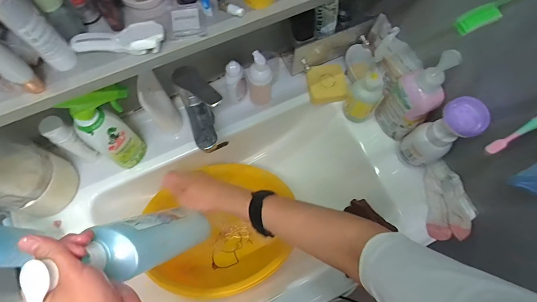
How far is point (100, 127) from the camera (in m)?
0.509
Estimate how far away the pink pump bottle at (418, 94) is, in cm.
57.3
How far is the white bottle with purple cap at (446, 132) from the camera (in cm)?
56.0
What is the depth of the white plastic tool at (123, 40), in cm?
34.9
